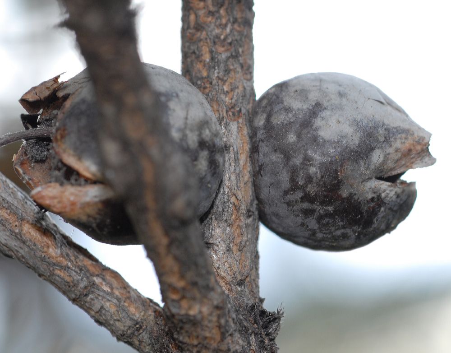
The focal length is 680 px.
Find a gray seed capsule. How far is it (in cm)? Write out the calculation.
Pixel: (333, 160)
Opposite edges: (282, 82), (380, 235)
Size in the image = sqrt((380 - 282)^2 + (235 - 82)^2) = 182 px
True size ≈ 1.3 cm
Distance from the camera = focal length * true size / size in the image = 680 * 1.3 / 182 = 4.9 cm
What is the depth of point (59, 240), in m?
0.04
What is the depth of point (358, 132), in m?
0.05
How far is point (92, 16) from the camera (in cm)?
3.1
